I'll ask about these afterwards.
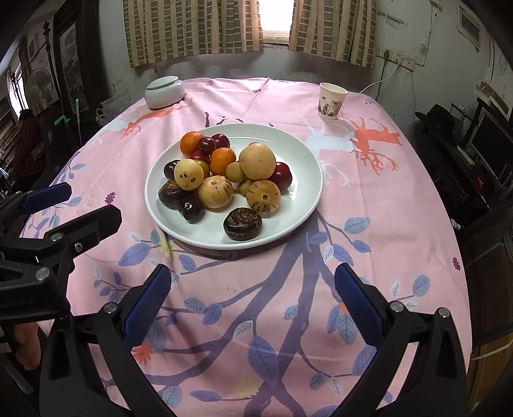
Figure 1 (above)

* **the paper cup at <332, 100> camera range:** 395 millimetres
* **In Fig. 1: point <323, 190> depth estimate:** 286 millimetres
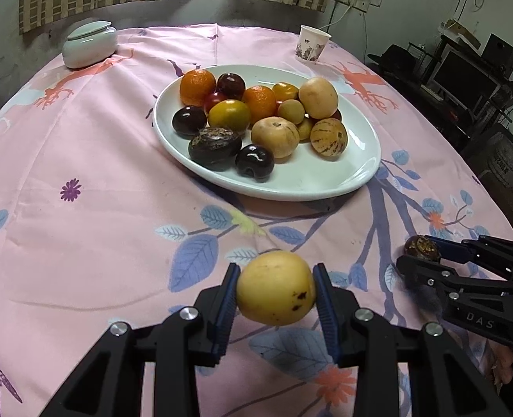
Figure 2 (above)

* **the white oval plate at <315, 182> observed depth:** 224 millimetres
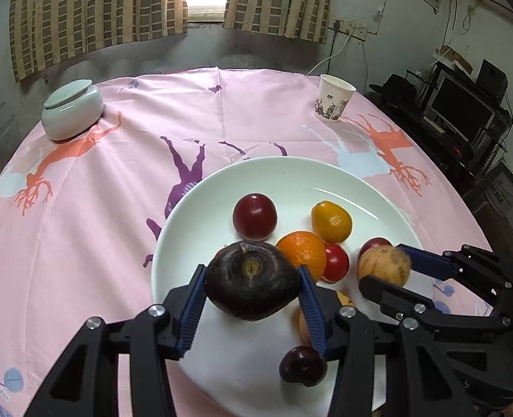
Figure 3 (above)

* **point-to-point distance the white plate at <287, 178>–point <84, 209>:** 238 millimetres
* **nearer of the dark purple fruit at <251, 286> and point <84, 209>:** The dark purple fruit at <251, 286>
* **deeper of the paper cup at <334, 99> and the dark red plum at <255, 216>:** The paper cup
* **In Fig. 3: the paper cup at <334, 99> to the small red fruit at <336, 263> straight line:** 315 millimetres
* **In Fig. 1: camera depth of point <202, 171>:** 237 millimetres
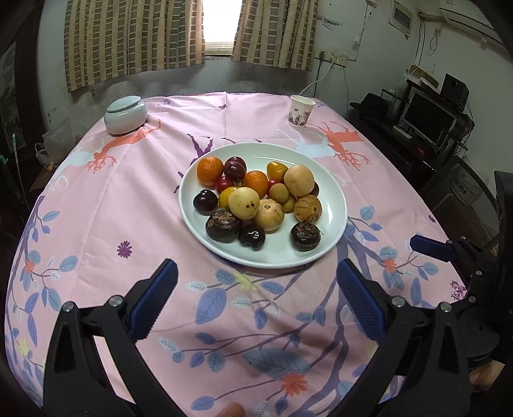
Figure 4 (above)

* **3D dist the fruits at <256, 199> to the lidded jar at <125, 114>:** 457 millimetres
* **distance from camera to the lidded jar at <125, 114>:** 406 millimetres
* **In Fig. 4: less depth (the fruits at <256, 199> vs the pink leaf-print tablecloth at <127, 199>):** The fruits
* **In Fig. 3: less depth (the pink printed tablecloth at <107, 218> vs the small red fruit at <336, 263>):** The small red fruit
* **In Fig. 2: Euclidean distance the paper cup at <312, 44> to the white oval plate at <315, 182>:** 395 millimetres
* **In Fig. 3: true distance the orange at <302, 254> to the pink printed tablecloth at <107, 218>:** 197 millimetres
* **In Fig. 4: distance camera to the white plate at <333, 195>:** 315 millimetres
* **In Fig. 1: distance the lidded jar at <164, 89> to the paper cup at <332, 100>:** 485 millimetres
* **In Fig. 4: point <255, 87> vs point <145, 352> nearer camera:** Point <145, 352>
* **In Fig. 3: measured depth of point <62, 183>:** 216 millimetres
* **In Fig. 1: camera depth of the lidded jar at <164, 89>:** 479 millimetres
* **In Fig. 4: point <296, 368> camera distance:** 151 millimetres
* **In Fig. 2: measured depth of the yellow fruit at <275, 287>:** 99 millimetres
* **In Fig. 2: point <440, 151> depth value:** 324 millimetres
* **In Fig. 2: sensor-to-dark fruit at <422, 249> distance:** 164 millimetres
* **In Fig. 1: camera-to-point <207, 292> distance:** 197 millimetres
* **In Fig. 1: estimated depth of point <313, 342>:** 159 millimetres
